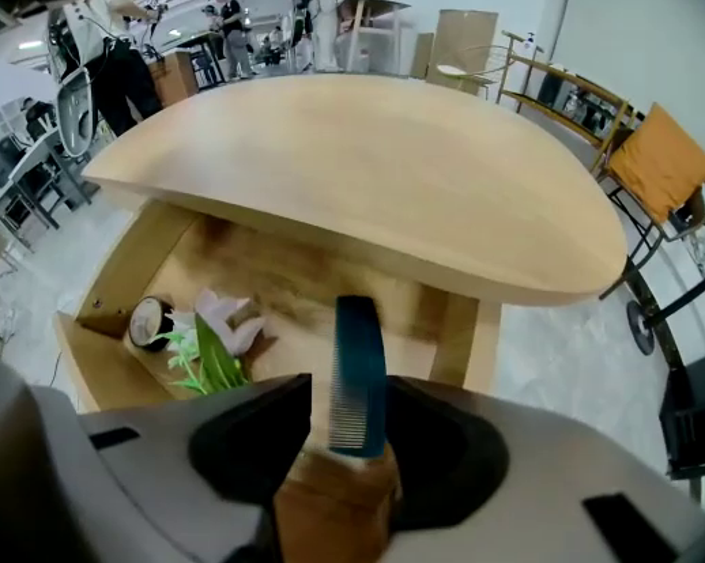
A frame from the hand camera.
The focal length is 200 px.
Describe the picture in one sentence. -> A gripper holds a dark teal comb over an open wooden drawer containing an artificial flower and a small round object, with a busy room in the background.
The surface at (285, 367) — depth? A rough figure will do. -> 17cm
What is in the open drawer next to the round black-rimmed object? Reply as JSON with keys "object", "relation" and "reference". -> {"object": "artificial flower", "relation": "next to", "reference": "round black-rimmed object"}
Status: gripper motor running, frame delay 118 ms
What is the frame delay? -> The frame delay is 118 ms.
